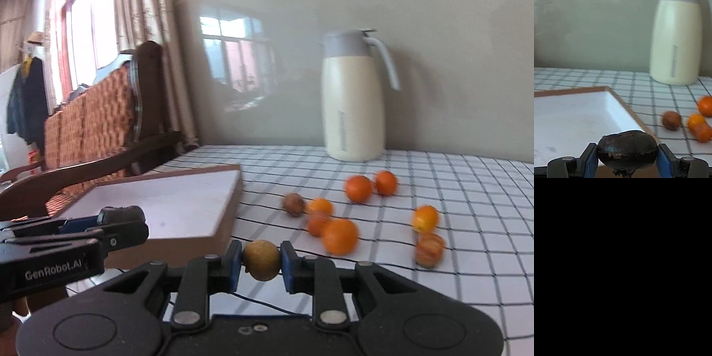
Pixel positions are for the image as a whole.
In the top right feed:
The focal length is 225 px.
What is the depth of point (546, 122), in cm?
35.2
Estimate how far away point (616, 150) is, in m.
0.131
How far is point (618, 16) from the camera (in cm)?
64.9
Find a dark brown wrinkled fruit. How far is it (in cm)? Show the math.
Location: (627, 149)
Opposite edges: (617, 133), (639, 168)
Apparent span = sqrt((639 - 617)^2 + (168 - 133)^2) = 41 px
Actual span: about 2.6 cm
Distance = focal length * actual span / apparent span = 225 * 2.6 / 41 = 14.3 cm
